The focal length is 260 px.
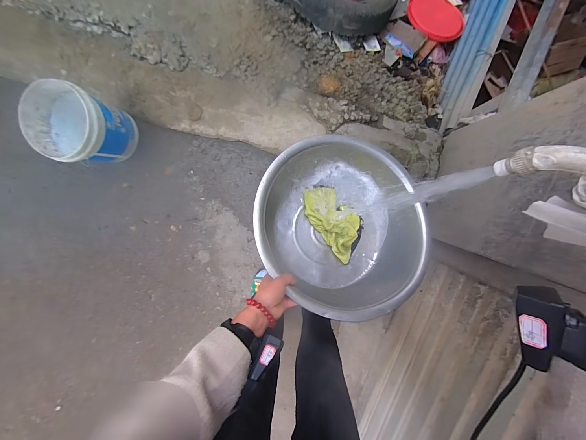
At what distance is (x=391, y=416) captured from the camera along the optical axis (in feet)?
2.689

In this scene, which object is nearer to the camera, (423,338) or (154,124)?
(423,338)

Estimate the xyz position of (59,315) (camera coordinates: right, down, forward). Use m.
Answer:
(-1.115, 0.456, 1.221)

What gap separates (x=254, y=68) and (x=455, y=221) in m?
0.964

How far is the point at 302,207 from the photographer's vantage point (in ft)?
2.283

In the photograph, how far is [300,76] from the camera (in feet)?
3.520

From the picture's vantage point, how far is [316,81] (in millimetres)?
1079

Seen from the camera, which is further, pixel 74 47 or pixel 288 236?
pixel 74 47

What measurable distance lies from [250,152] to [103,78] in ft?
2.394

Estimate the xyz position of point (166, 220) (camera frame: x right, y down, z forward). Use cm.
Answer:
(-56.1, 0.1, 113.8)

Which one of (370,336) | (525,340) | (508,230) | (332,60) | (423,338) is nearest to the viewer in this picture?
(525,340)

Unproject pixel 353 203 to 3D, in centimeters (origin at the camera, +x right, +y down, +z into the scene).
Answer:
(17.2, -4.8, 72.7)

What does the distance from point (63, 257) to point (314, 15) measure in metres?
1.621

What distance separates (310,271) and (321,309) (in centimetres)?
16.1

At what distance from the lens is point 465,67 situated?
112.6cm

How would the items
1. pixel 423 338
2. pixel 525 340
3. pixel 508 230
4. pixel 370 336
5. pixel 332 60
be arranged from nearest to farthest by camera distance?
pixel 525 340, pixel 508 230, pixel 423 338, pixel 370 336, pixel 332 60

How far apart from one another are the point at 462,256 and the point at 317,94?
810 mm

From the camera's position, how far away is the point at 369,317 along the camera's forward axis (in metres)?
0.530

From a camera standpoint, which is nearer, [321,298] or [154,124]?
[321,298]

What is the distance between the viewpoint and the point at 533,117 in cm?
59.2

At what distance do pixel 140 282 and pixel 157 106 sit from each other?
0.771 m

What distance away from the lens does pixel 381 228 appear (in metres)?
0.717

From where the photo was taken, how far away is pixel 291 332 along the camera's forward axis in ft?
3.668
